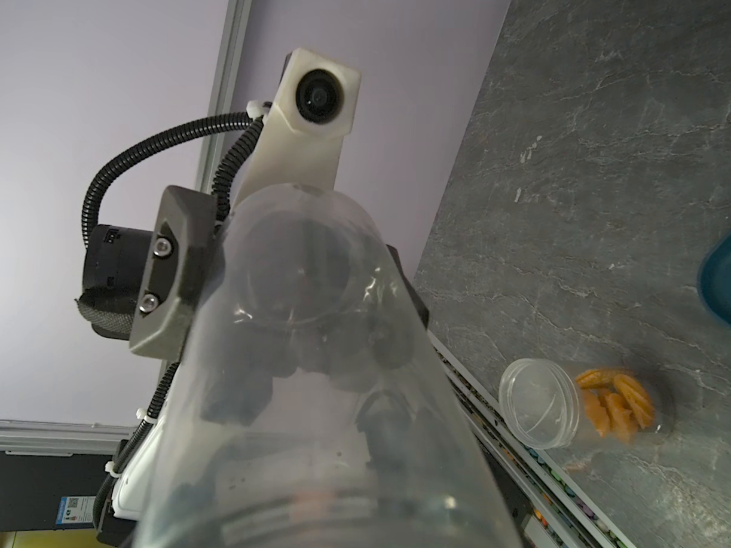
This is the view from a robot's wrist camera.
the surface at x=468, y=263 distance from viewpoint = 61.4 cm
the surface at x=183, y=80 / the surface at x=675, y=187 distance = 57.3 cm
range to the surface at x=183, y=80 = 53.6 cm
more distant: the surface at x=499, y=48 or the surface at x=675, y=187 = the surface at x=499, y=48
the surface at x=668, y=511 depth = 34.9 cm
